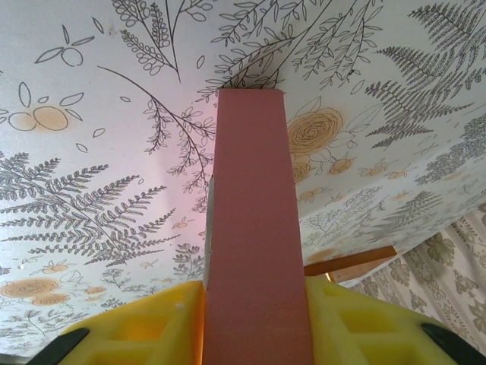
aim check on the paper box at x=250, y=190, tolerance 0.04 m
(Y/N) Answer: Y
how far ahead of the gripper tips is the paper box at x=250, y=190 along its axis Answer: 1.6 cm
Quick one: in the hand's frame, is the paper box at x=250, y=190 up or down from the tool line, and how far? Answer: 2.8 cm up
